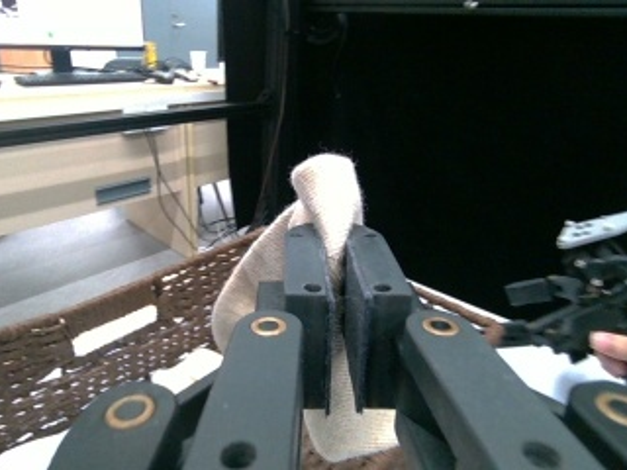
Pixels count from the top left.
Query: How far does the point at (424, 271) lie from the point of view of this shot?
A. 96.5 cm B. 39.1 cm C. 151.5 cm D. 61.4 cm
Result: C.
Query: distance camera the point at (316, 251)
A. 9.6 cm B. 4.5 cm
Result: A.
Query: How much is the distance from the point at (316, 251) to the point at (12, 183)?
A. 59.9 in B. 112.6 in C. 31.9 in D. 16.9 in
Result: A.
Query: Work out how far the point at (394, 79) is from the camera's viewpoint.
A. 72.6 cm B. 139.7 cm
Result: B.
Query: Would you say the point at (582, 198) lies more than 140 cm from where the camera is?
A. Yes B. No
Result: B.
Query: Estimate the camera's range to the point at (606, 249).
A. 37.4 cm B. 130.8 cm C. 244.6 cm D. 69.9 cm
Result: A.
